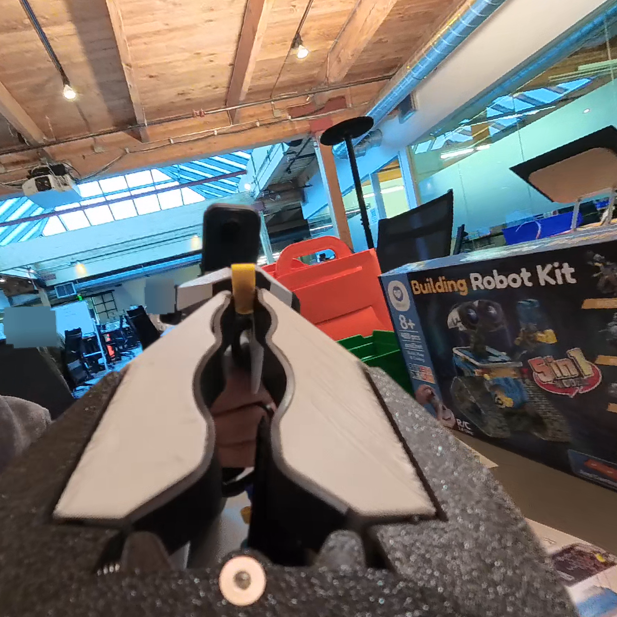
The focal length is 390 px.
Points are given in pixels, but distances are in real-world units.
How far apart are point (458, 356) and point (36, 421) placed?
49.1cm

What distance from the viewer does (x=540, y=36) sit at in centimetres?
409.4

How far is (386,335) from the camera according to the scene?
0.795 metres

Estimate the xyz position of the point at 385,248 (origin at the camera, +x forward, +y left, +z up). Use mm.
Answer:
(1710, -302, 241)

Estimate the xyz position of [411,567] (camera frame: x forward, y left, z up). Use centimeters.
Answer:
(5.7, -1.5, -3.8)

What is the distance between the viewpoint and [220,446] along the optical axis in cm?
24.3

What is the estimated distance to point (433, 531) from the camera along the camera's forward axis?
6.3cm

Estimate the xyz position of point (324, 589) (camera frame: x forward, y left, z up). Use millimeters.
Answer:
(49, -2, -37)

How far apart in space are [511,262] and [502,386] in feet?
0.461

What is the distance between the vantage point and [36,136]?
4.054 meters

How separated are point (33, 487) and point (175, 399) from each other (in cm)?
3.1

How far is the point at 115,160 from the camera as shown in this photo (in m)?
4.791

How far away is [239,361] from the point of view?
24.2 centimetres

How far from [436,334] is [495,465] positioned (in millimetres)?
159

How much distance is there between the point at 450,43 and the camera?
399.5 centimetres

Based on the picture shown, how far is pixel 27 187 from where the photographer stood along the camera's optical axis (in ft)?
13.479
